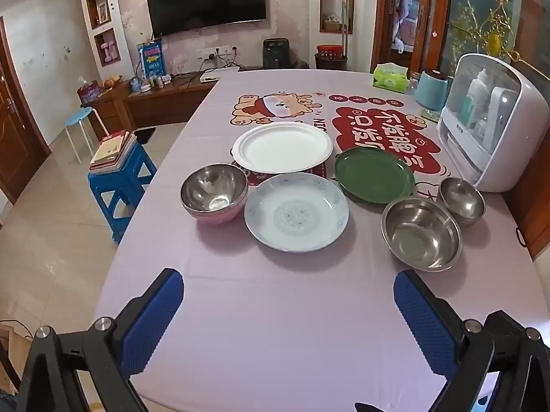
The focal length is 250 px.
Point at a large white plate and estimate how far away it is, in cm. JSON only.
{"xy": [277, 147], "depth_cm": 59.7}
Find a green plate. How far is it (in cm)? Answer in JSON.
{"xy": [370, 174], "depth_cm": 51.3}
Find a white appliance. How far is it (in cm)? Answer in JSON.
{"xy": [213, 75], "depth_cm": 191.6}
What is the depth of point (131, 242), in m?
0.418
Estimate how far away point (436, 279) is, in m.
0.352
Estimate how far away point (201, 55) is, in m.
2.003
